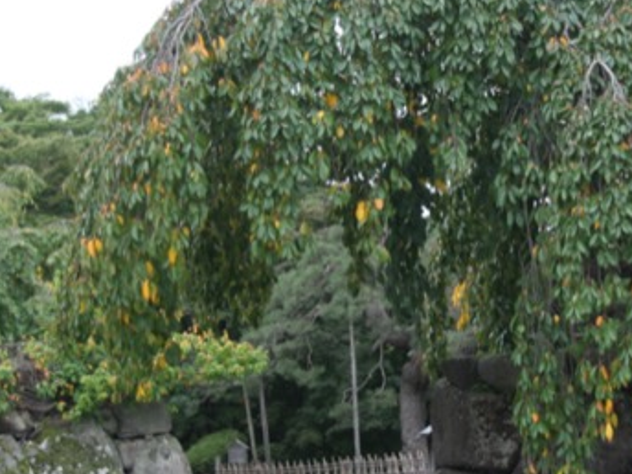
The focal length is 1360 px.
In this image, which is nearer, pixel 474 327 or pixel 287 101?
pixel 287 101

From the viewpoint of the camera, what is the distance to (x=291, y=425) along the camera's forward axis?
30.0 metres

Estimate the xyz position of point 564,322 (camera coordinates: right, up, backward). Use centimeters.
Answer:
(134, -46, -724)

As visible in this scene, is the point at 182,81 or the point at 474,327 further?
the point at 474,327

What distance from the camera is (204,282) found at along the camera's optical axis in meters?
8.91

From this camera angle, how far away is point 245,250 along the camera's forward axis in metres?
8.72

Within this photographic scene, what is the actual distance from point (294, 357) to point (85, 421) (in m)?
6.97

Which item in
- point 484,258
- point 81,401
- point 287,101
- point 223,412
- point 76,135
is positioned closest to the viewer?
point 287,101

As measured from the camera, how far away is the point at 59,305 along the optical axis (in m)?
7.79

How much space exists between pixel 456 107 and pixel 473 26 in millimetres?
454

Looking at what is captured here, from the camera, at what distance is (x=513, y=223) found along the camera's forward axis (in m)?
7.65

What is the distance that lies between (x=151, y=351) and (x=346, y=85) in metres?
1.88

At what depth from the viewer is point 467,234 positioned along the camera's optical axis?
8526 mm

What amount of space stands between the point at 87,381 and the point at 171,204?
1395 cm

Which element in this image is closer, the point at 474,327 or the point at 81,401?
the point at 474,327

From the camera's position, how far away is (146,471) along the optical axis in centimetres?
2165

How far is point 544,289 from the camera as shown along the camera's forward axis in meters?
7.42

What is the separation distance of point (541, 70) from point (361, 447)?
22.6m

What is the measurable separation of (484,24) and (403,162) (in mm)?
887

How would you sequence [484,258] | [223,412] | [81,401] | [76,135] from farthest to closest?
[76,135] > [223,412] > [81,401] > [484,258]

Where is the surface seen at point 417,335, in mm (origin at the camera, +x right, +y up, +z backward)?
(710, -685, -9481)

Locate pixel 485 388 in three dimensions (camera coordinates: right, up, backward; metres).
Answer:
(1.24, -1.10, -9.86)

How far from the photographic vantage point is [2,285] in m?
26.0
